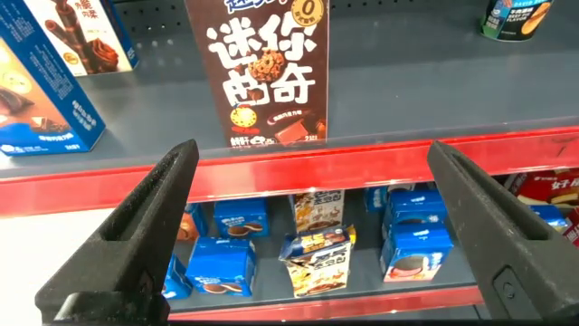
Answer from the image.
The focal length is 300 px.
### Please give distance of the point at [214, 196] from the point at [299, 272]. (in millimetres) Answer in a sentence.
From the point at [214, 196] to the point at [299, 272] it is 279 millimeters.

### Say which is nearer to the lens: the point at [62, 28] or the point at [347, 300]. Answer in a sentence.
Out of the point at [62, 28] and the point at [347, 300], closest to the camera is the point at [62, 28].

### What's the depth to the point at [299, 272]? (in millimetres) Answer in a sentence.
Measured from the camera, the point at [299, 272] is 496 millimeters away.

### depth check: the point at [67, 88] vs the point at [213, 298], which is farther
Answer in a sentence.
Given the point at [67, 88] and the point at [213, 298], the farther one from the lens is the point at [213, 298].

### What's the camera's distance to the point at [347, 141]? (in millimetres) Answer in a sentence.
By my estimate, the point at [347, 141] is 265 millimeters from the camera.

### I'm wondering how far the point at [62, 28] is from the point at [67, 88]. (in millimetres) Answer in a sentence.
The actual distance between the point at [67, 88] and the point at [62, 28] is close to 153 millimeters.

